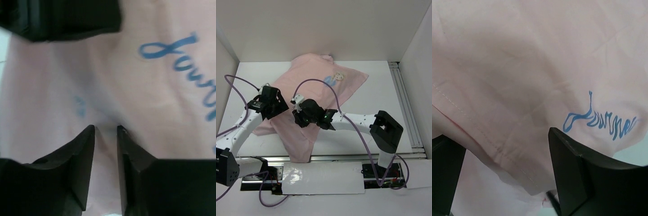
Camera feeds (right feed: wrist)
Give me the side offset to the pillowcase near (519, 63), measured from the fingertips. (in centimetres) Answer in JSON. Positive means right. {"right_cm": 0.9}
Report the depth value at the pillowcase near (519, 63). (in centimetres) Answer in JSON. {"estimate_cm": 13.9}
